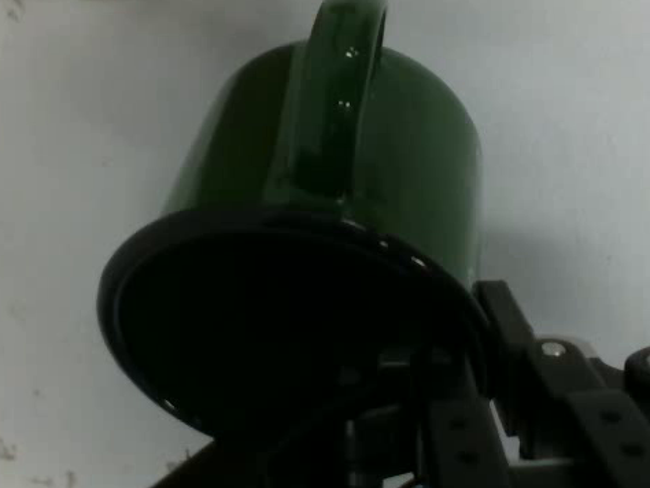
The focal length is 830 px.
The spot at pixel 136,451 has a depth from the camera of 11.6 inches.
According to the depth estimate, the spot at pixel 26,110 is 11.3 inches from the camera.
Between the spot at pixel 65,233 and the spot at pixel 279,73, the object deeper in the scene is the spot at pixel 65,233.
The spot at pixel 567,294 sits 10.2 inches from the camera.
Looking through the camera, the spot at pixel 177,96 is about 10.8 inches away.
